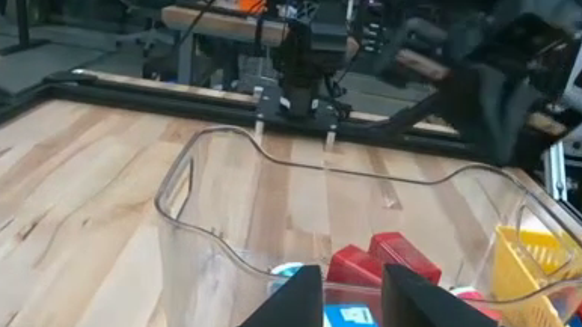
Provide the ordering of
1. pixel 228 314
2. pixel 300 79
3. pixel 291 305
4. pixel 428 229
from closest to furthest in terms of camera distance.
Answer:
pixel 291 305 → pixel 228 314 → pixel 428 229 → pixel 300 79

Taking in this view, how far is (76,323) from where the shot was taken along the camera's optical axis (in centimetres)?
32.6

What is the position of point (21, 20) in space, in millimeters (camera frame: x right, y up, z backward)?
(-2379, 1261, -4514)

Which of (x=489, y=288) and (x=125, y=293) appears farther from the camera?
(x=489, y=288)

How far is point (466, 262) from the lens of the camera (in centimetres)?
46.9

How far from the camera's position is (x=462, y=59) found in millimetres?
393

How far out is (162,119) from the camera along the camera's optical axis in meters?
0.741

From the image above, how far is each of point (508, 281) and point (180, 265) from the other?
0.252 m

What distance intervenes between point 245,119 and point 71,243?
15.64 inches

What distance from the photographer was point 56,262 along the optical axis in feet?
1.258

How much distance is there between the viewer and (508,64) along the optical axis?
0.401 meters

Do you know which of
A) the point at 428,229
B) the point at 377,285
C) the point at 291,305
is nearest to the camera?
the point at 291,305

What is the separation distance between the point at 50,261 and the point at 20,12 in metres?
4.875

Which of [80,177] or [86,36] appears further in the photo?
[86,36]

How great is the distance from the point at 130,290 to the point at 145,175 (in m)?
0.209

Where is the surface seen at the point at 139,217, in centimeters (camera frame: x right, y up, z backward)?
(-14.3, -5.2, -46.6)

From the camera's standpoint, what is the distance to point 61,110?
2.355 ft

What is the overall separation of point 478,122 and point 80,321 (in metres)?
0.327

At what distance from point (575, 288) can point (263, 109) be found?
0.562 meters

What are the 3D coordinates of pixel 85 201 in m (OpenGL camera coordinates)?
(-0.200, -0.037, -0.483)

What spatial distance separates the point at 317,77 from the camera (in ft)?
2.416

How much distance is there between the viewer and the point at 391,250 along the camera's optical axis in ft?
1.220

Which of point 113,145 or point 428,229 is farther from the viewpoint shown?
point 113,145
